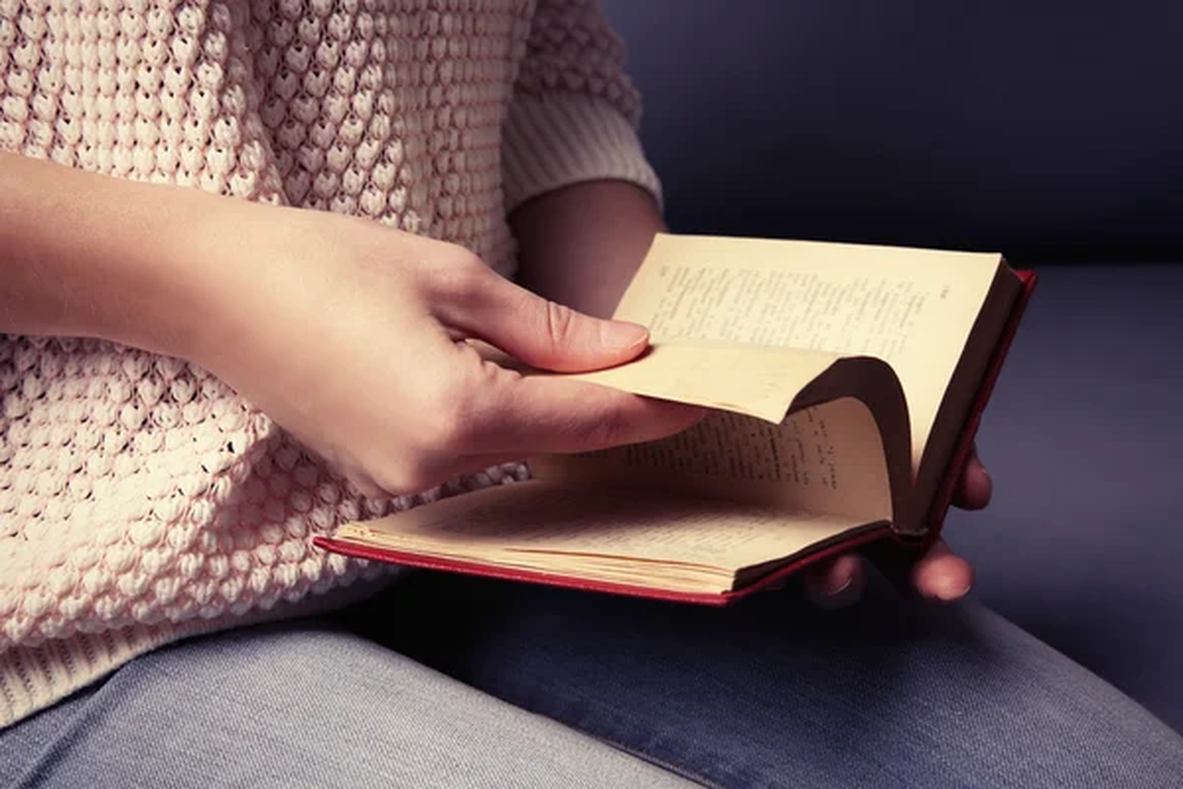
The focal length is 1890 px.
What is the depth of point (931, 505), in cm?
57.6
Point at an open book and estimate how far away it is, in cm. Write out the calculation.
Location: (773, 430)
Edges: (330, 549), (1034, 283)
Size in pixels = √((1034 - 330)² + (549 - 283)²) = 753 px
True size ≈ 22.0 cm
Depth = focal length × true size / size in pixels = 1890 × 22.0 / 753 = 55.2 cm
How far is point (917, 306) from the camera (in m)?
0.575
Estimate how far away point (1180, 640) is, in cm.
69.4
